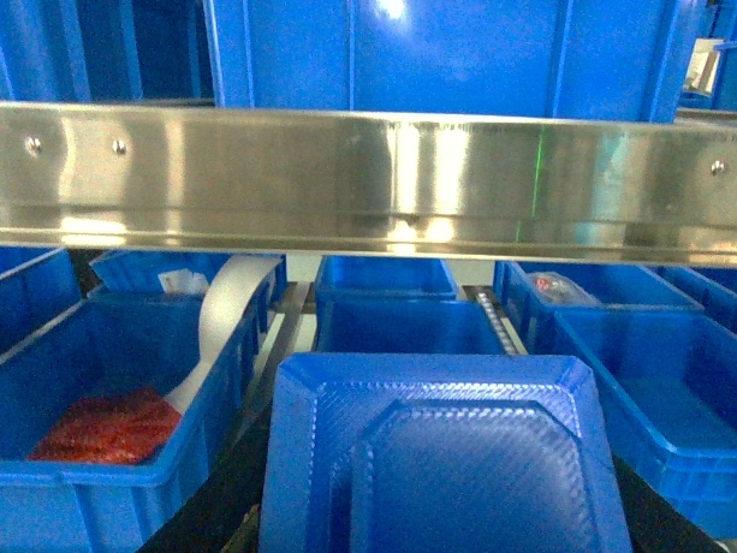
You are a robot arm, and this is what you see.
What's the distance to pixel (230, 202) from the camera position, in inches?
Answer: 13.2
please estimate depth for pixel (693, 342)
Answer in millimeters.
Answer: 987
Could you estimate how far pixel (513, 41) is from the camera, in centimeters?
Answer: 31.3
